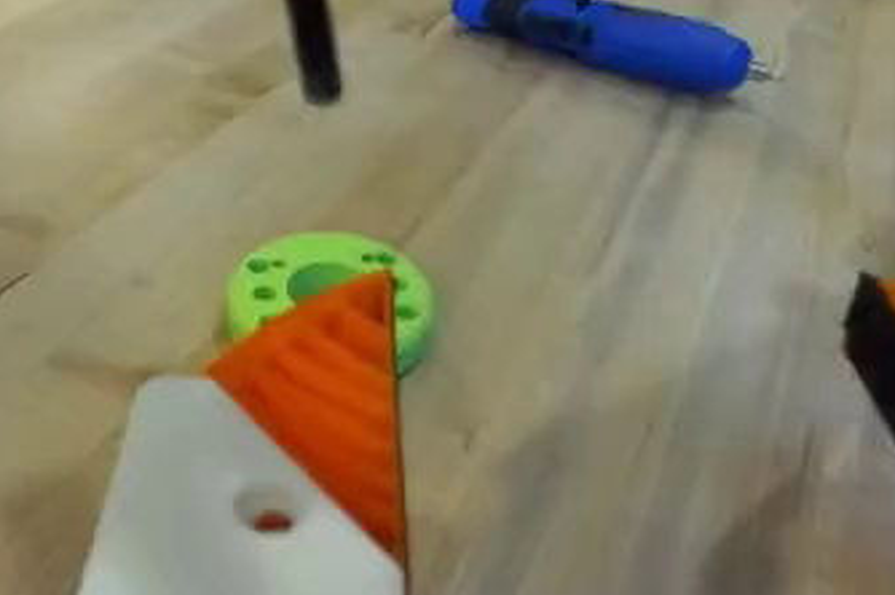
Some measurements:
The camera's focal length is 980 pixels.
the blue screwdriver end-to-end length:
23.6 cm
camera proximity the green disc near (306, 261) vs the blue screwdriver:
The green disc
Euclidean the green disc near (306, 261)–the blue screwdriver near (652, 46):
32.6 cm
width across the blue screwdriver:
4.4 cm
